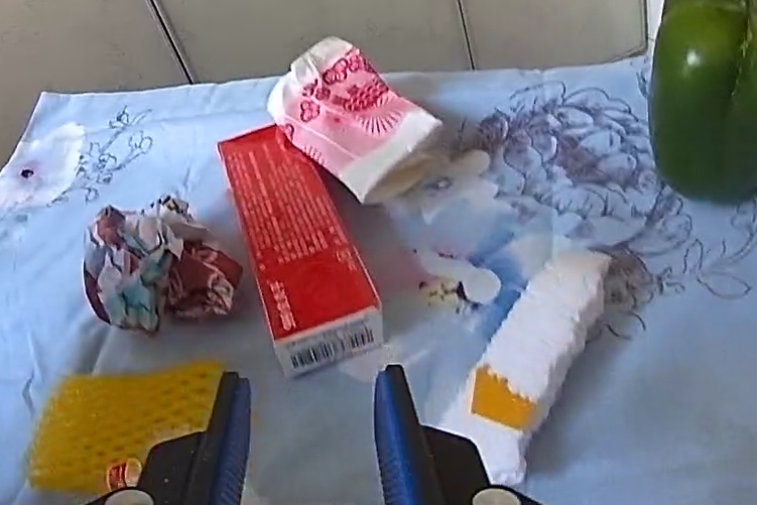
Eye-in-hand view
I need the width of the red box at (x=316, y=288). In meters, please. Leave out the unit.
0.040
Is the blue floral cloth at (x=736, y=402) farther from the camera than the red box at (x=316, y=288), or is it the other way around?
red box
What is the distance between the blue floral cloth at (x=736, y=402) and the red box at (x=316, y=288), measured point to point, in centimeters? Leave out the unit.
15.8
